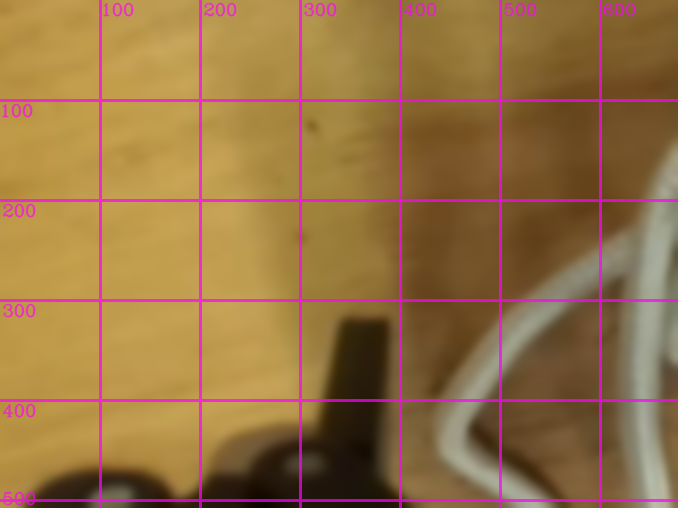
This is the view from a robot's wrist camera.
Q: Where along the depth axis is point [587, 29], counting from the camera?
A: 17.9 cm
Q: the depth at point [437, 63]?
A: 18.6 cm
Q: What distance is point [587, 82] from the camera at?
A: 18.3 cm
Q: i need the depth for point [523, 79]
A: 18.4 cm
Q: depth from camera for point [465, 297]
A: 20.0 cm
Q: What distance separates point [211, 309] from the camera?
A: 21.1 cm
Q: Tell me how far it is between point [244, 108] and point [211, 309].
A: 3.8 cm
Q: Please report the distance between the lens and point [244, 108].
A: 19.5 cm
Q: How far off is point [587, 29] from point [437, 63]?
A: 2.5 cm
